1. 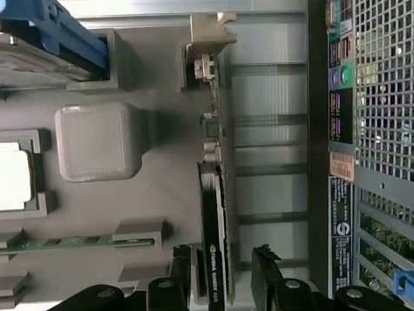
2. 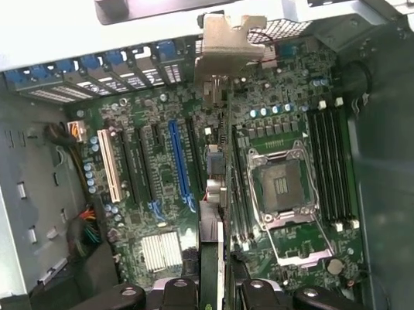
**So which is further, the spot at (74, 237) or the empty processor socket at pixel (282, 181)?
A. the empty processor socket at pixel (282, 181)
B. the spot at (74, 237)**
A. the empty processor socket at pixel (282, 181)

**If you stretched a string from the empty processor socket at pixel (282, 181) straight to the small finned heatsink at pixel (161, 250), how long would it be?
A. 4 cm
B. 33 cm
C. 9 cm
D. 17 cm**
D. 17 cm

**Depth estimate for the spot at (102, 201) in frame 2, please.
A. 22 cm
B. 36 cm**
B. 36 cm

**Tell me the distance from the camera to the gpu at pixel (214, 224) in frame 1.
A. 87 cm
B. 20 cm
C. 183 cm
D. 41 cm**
B. 20 cm

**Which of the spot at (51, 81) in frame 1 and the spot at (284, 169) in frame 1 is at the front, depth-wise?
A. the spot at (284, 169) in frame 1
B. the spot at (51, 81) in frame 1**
B. the spot at (51, 81) in frame 1

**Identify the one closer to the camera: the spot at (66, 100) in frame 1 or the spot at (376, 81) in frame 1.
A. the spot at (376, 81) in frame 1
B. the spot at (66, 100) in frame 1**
A. the spot at (376, 81) in frame 1

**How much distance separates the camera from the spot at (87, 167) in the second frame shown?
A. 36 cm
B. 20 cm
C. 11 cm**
A. 36 cm

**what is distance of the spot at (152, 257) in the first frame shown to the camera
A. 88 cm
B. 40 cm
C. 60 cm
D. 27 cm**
D. 27 cm

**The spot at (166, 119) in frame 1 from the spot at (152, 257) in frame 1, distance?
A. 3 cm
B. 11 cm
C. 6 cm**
B. 11 cm

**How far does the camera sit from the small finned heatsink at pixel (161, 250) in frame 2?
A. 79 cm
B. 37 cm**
B. 37 cm

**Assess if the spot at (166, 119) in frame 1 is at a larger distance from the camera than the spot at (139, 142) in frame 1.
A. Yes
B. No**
A. Yes

